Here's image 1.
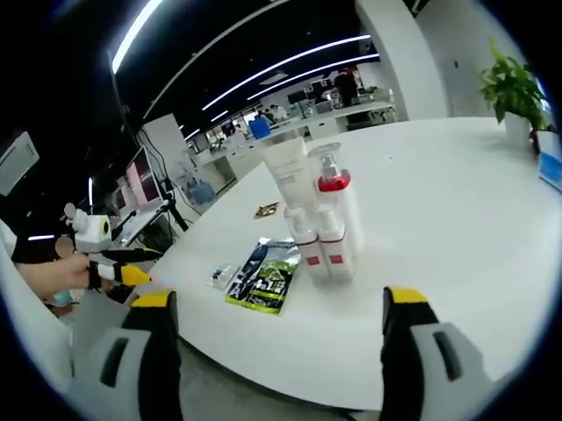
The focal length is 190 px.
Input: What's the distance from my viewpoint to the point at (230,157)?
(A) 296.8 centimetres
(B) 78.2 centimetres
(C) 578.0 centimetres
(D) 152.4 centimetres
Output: (A)
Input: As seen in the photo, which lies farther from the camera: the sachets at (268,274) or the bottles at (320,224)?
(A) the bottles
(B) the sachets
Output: (B)
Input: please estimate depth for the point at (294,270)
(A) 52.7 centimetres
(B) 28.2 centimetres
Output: (B)
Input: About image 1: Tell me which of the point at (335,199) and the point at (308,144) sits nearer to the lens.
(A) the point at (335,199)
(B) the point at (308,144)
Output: (A)
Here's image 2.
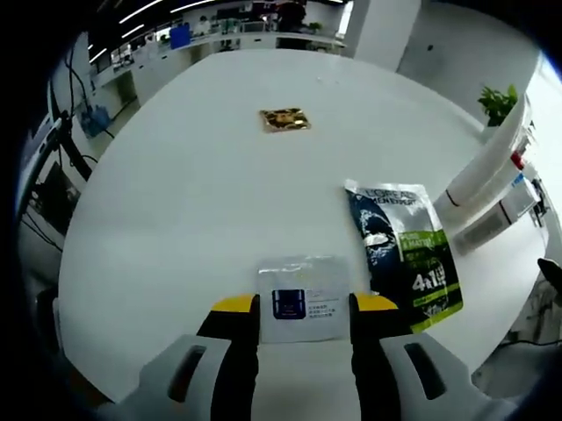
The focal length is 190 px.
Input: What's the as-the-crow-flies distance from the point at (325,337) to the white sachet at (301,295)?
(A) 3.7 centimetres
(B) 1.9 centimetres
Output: (A)
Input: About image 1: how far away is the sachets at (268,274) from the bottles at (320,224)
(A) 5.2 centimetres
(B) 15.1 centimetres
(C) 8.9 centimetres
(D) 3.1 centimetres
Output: (B)
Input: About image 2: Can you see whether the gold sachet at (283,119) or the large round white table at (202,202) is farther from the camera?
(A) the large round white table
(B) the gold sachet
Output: (B)
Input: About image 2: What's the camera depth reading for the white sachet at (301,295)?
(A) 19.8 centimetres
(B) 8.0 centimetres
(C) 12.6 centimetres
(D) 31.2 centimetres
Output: (C)
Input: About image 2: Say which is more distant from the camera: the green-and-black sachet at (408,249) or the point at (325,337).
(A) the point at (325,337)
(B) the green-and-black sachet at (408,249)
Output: (B)
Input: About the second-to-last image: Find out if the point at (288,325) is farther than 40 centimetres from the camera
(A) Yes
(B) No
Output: (B)
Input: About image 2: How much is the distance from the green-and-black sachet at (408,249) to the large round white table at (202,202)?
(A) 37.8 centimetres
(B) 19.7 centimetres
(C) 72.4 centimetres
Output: (B)
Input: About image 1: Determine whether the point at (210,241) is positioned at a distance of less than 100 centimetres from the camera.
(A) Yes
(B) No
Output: (A)
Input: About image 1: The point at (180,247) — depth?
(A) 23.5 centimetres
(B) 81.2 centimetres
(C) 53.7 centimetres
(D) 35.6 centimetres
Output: (C)
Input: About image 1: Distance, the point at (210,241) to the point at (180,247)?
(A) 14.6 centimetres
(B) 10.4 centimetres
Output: (A)
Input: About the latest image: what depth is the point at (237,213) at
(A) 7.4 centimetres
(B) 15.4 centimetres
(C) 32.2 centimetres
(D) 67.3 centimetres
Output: (B)
